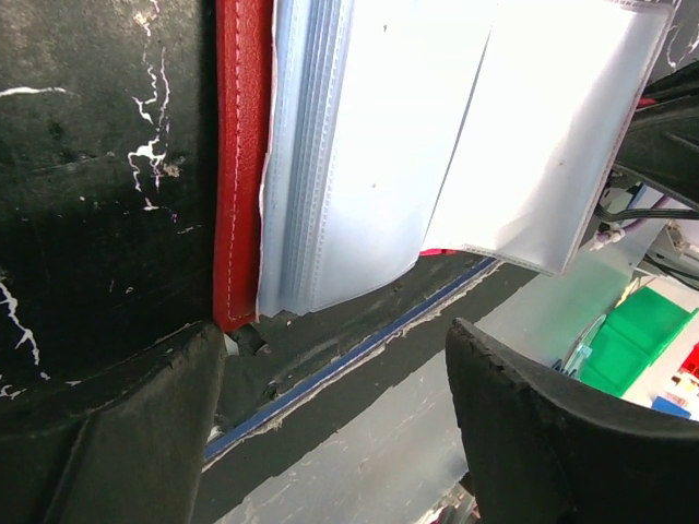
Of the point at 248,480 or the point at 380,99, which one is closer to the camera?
the point at 380,99

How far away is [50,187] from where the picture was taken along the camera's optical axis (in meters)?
0.09

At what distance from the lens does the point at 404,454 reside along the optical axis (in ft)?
1.21

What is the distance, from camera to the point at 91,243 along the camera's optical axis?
10.2 cm

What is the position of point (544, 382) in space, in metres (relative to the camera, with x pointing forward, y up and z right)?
(0.090, -0.023, 0.037)

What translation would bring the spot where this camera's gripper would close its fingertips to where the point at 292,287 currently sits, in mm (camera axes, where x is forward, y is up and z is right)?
(-15, 12, -11)

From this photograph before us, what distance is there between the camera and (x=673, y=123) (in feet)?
0.65

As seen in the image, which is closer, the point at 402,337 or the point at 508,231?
the point at 508,231

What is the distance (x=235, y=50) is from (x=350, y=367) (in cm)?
15.3

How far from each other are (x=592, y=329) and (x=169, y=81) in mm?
716

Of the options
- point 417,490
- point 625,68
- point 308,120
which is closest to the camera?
point 308,120

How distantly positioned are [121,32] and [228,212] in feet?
0.15

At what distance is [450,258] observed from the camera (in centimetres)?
23.5

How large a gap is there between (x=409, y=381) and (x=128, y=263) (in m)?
0.21

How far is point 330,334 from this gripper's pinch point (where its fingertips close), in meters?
0.05

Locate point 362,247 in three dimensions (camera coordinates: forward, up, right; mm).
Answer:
(139, 4, 4)

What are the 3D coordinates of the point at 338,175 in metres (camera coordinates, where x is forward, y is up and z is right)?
(0.118, 0.022, -0.003)

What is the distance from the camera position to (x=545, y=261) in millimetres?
182

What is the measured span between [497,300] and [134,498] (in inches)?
10.55

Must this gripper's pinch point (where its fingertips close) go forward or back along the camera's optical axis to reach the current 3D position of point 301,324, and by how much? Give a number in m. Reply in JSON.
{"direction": "forward", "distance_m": 0.028}

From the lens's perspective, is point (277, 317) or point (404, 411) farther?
point (404, 411)

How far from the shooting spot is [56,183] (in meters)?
0.09

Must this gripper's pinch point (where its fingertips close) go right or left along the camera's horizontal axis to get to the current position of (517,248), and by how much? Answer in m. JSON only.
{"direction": "right", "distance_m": 0.070}

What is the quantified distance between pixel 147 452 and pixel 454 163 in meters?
0.12

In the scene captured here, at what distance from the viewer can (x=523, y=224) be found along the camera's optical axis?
0.18 metres

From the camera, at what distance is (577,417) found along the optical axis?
69mm

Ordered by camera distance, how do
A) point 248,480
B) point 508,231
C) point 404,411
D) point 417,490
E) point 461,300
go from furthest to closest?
point 417,490 → point 404,411 → point 461,300 → point 248,480 → point 508,231
